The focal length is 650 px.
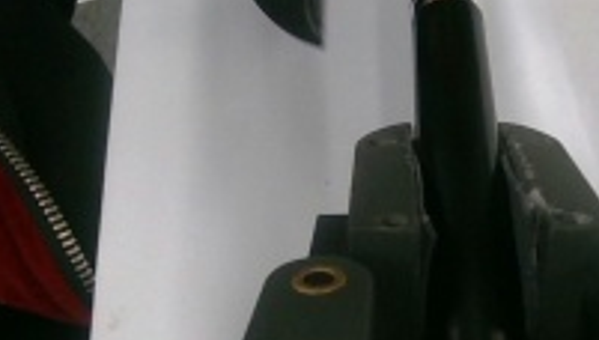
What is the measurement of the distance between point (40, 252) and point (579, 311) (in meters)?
0.158

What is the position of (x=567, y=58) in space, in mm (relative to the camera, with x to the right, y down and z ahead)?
(72, -30, 167)

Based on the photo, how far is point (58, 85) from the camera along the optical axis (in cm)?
23.6

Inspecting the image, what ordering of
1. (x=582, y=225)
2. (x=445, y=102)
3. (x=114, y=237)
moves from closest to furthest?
(x=582, y=225) < (x=445, y=102) < (x=114, y=237)

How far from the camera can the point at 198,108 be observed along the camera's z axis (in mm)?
206

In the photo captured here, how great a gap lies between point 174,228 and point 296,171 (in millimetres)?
38

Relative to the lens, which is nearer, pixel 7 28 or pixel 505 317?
pixel 505 317

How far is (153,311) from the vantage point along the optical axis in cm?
17.7

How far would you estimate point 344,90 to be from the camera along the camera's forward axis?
0.620 ft

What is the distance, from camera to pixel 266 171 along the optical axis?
0.186m

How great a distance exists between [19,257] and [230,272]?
58 millimetres

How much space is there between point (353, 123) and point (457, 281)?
114mm

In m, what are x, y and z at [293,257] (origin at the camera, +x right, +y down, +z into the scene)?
(-0.001, 0.023, 0.169)

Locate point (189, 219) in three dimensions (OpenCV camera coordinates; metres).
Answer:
(-0.030, 0.014, 0.187)

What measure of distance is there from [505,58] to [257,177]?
0.251 ft

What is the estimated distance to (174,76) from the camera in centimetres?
21.6

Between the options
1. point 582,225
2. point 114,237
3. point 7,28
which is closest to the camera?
point 582,225

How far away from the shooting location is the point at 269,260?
17.1cm

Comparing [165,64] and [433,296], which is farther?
[165,64]

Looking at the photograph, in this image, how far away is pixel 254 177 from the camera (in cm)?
18.6

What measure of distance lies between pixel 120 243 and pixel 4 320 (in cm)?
3.9

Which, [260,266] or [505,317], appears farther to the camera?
[260,266]

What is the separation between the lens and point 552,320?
0.212ft
